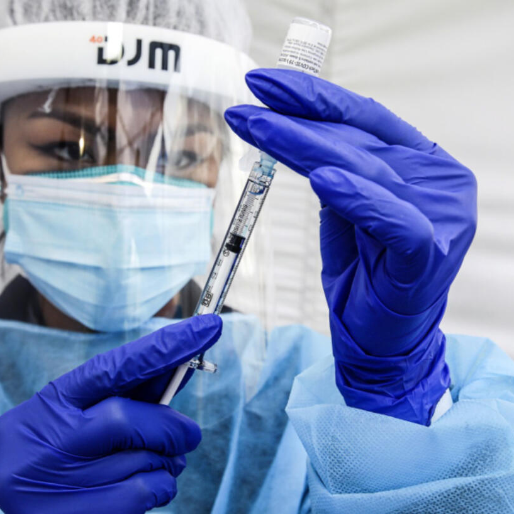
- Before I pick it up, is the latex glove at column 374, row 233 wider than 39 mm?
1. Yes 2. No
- 1
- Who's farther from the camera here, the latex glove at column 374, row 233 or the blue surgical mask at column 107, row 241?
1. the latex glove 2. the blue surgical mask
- 2
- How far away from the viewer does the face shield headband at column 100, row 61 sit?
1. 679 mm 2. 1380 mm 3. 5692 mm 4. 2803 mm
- 1
